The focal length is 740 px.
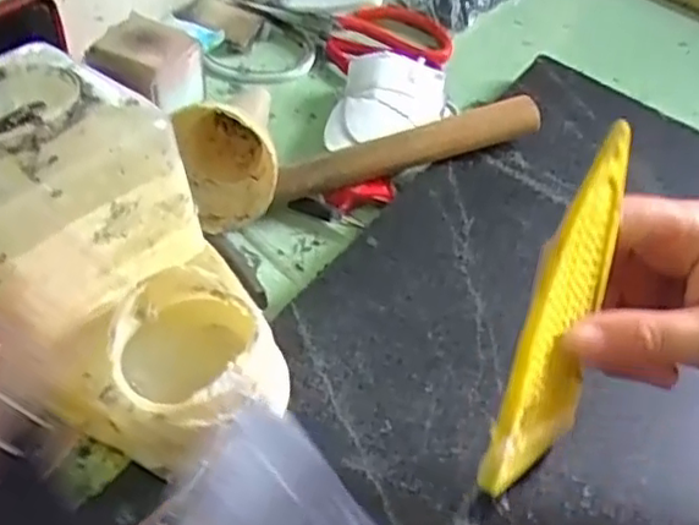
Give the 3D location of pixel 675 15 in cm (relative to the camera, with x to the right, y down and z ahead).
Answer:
(28.7, -21.8, 65.0)

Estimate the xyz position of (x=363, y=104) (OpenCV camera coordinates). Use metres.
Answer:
(0.010, -0.106, 0.500)

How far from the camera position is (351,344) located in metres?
0.391

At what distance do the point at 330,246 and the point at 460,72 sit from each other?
205 millimetres

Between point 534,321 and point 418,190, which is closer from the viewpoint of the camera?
point 534,321

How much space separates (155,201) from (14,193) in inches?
2.54

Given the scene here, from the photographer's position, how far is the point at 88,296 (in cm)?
33.8

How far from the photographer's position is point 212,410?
0.314 metres

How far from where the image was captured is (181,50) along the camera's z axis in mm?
492

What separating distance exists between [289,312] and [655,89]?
1.319 ft

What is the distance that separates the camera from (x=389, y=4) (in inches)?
23.36

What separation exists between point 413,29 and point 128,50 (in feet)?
0.768

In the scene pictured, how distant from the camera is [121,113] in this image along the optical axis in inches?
12.93

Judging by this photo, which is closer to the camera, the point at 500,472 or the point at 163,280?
the point at 500,472

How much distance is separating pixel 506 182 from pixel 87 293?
0.878ft

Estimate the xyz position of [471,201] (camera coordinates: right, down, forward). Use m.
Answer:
(0.075, -0.038, 0.459)

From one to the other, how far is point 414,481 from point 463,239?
15.4cm

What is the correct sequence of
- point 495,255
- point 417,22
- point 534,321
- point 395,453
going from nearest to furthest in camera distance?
point 534,321 < point 395,453 < point 495,255 < point 417,22

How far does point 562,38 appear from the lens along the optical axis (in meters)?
0.615

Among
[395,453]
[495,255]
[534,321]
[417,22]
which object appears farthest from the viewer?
[417,22]

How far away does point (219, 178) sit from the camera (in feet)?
1.499

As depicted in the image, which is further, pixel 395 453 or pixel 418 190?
pixel 418 190

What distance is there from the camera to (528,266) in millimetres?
434
